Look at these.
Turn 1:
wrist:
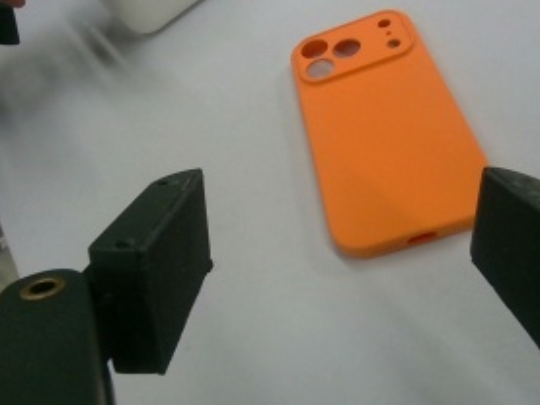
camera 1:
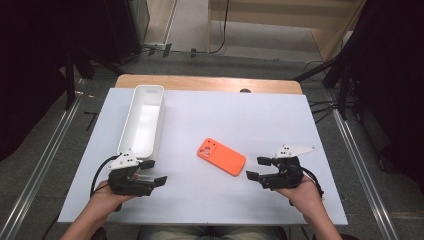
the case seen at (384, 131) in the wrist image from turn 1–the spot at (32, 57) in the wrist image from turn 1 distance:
35.4 centimeters
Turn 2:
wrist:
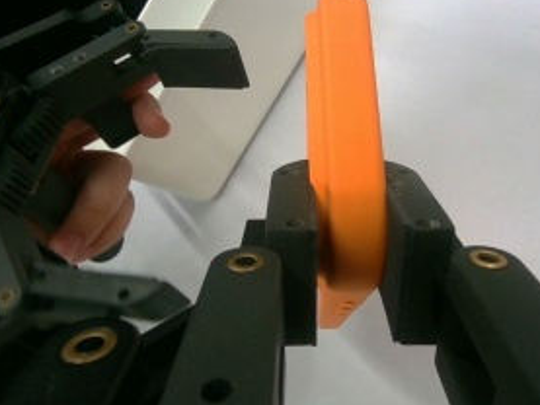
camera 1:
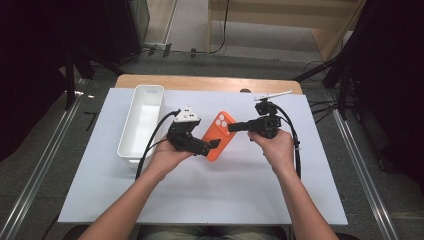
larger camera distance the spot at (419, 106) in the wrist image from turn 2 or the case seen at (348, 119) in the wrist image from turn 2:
the spot at (419, 106) in the wrist image from turn 2
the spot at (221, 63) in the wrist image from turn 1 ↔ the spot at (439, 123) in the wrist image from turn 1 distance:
16.7 centimeters
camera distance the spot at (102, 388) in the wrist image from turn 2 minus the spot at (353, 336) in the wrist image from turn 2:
-19.1 centimeters
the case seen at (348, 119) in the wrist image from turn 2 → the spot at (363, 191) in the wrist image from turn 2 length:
1.8 centimeters
